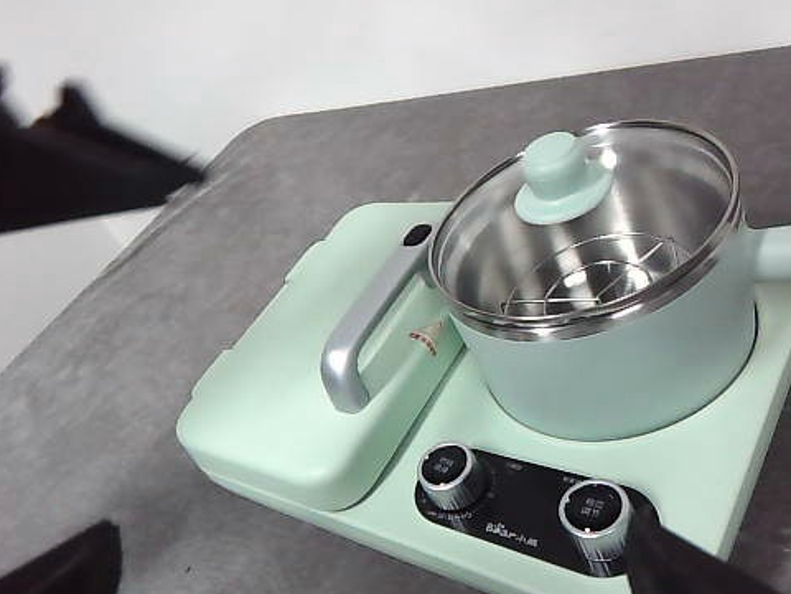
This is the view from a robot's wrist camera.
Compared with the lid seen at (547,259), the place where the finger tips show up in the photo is lower.
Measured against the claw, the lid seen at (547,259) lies right.
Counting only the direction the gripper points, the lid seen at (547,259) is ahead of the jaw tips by 0.307 metres.
